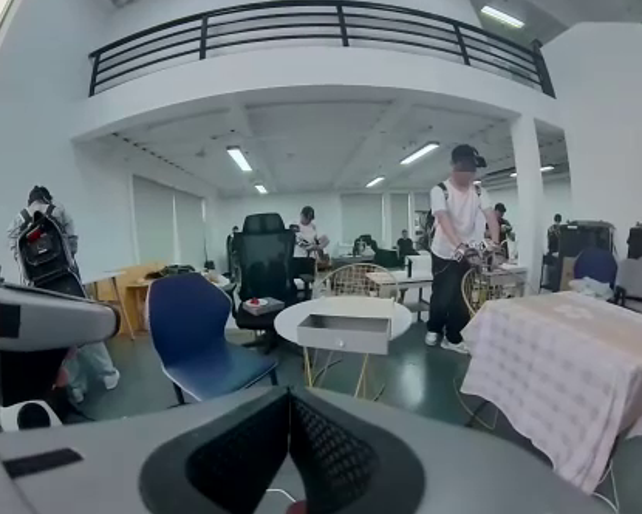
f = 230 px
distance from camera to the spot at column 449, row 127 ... 335.6 centimetres
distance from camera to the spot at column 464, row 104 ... 217.3 centimetres
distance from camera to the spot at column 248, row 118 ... 278.3 centimetres
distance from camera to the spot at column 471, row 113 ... 282.1 centimetres
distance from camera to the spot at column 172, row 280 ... 96.2 centimetres
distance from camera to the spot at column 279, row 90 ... 190.1 centimetres
